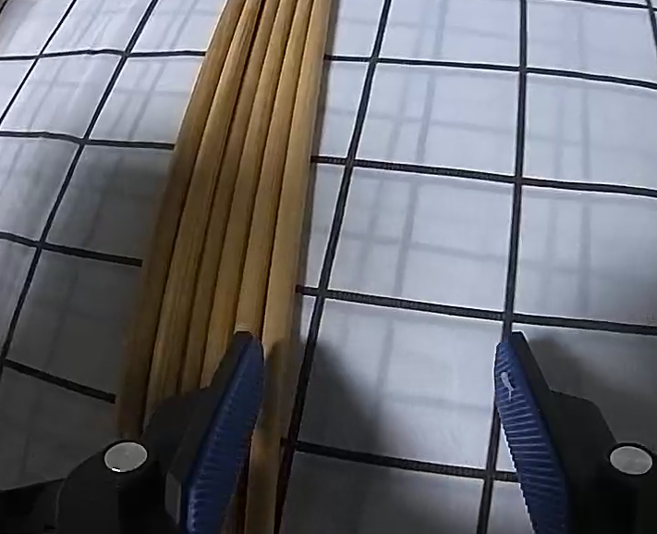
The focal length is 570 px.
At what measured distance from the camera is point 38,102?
0.19 m

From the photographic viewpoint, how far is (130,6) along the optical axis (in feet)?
0.67

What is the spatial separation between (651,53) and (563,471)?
0.15m

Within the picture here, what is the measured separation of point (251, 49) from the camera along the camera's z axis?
0.18 metres

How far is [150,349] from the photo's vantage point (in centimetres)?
14.5

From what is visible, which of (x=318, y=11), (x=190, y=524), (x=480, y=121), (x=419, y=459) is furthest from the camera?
(x=318, y=11)

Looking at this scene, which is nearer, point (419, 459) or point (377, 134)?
point (419, 459)

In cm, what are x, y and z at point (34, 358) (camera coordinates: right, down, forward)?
(-8.8, 2.9, 15.3)

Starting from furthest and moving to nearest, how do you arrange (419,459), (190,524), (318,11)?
(318,11) > (419,459) > (190,524)

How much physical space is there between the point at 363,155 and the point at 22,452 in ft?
0.43

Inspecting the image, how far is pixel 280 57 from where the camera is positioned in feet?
0.57

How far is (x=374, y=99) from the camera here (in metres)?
0.17

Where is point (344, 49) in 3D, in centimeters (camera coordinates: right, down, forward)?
(0.4, -7.1, 17.6)

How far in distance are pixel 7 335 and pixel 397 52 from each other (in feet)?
0.50

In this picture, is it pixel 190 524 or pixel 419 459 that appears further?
pixel 419 459

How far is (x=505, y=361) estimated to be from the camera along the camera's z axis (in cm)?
11.4

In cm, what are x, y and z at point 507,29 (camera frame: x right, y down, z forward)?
(5.9, -7.8, 16.9)

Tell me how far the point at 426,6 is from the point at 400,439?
14.0 centimetres

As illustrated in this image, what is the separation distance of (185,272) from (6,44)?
16.0 centimetres

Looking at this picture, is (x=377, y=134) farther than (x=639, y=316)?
Yes

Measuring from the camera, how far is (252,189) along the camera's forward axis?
0.519 feet

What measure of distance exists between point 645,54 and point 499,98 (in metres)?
0.06

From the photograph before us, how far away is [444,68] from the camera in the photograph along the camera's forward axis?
6.56 inches
